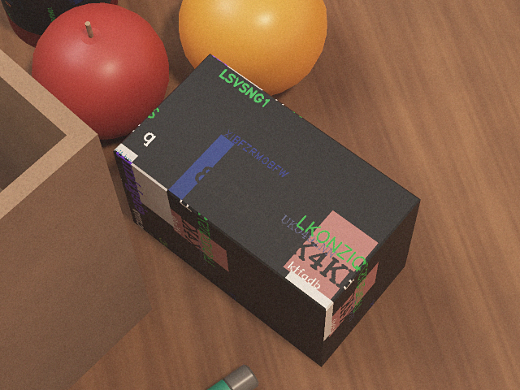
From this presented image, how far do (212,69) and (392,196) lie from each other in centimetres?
10.1

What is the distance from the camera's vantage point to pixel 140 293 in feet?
1.683

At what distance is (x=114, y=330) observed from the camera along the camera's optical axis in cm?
51.7

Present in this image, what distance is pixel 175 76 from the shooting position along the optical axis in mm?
596

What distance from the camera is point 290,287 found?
0.464 m

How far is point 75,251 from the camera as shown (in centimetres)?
43.2

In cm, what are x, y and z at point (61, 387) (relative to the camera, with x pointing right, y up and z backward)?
(-9.1, -8.8, -51.2)

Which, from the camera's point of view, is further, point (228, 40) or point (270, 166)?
point (228, 40)

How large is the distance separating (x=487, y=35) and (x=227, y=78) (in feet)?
0.562

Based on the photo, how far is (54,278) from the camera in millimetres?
432

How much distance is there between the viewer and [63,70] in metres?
0.531

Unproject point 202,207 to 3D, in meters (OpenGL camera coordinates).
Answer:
(-0.024, -0.005, -0.477)

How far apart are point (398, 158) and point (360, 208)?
0.335 ft

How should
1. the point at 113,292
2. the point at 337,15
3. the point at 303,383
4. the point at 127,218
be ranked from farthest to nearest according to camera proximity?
the point at 337,15, the point at 127,218, the point at 303,383, the point at 113,292

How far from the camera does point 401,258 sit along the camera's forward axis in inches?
20.63

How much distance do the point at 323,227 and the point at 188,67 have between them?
0.538 feet

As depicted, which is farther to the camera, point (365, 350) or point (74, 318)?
point (365, 350)
